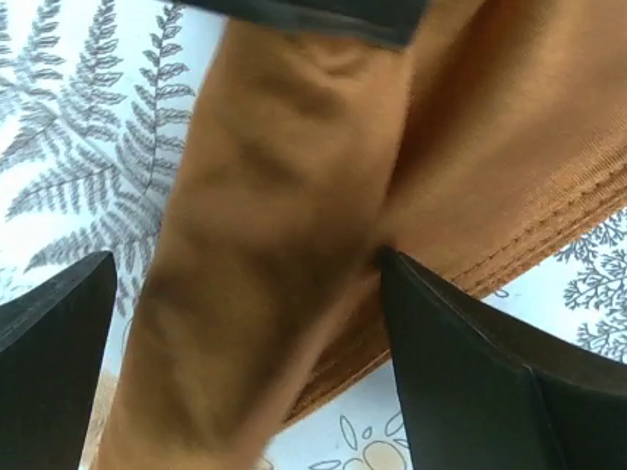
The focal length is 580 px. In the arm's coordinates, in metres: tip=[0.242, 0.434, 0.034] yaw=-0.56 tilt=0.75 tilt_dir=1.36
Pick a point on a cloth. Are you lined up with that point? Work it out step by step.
Cloth: at (553, 87)
Spot straight below the gripper: (247, 266)
Error right in the picture ≈ 0.069 m
Error up in the picture ≈ 0.046 m
Picture right, in the arm's axes = (cos(yaw), sin(yaw)) = (cos(-0.56), sin(-0.56)) = (0.847, -0.531)
Picture up, in the arm's axes = (-sin(yaw), cos(yaw)) = (0.531, 0.847)
Move = error right * picture right + error up * picture up = 0.069 * (0.847, -0.531) + 0.046 * (0.531, 0.847) = (0.083, 0.002) m
New position = tip + move = (0.242, 0.434) + (0.083, 0.002) = (0.325, 0.436) m
Distance to move = sqrt(0.083^2 + 0.002^2) = 0.083 m
Lined up (within 0.02 m)? 0.083 >= 0.02, so no
